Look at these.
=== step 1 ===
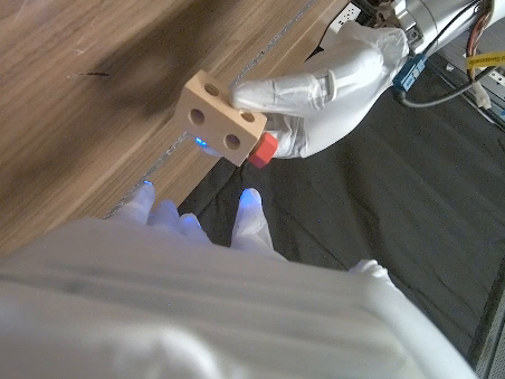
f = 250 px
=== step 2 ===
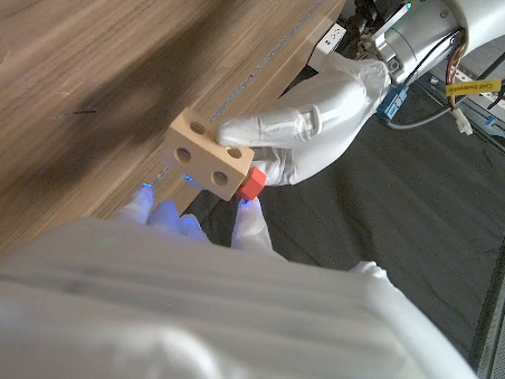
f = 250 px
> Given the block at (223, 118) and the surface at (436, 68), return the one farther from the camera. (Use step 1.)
the surface at (436, 68)
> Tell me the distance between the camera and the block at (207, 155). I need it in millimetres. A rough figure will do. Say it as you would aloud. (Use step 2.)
one hundred seventy-five millimetres
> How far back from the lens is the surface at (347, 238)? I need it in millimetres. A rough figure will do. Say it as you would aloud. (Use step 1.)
seven hundred twenty-two millimetres
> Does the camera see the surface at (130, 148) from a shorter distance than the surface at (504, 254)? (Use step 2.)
yes
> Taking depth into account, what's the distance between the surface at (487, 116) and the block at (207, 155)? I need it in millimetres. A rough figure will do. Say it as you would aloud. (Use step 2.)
two thousand four hundred seven millimetres
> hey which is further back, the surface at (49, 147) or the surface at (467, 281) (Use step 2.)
the surface at (467, 281)
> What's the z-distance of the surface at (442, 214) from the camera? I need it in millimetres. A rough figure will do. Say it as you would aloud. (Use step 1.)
eight hundred seven millimetres
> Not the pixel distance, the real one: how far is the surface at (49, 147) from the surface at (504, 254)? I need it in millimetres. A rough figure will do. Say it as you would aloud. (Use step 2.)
one thousand one hundred forty-eight millimetres
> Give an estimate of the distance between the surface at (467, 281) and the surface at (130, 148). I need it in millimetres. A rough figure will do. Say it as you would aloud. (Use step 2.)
nine hundred fifty-one millimetres
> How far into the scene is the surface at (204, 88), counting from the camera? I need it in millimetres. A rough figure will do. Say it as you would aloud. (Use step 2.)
three hundred fifty millimetres
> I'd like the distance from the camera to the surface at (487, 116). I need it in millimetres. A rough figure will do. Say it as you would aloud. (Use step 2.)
one thousand eight hundred ninety-one millimetres
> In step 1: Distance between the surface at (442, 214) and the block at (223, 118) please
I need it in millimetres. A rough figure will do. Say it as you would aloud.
eight hundred sixty millimetres
